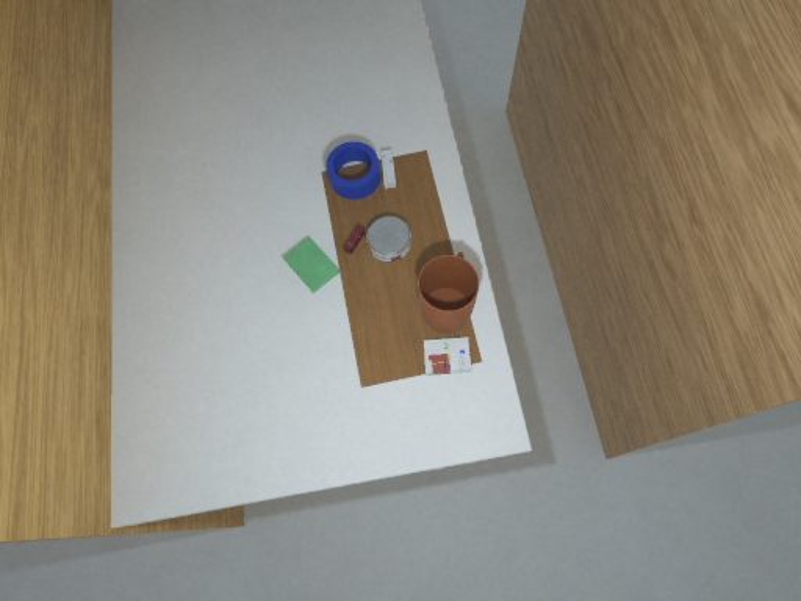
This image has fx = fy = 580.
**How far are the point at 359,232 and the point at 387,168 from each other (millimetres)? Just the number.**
151

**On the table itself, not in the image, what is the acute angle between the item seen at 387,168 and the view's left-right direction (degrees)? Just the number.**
84

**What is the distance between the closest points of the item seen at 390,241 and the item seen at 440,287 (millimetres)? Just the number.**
86

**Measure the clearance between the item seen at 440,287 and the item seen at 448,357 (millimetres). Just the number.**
14

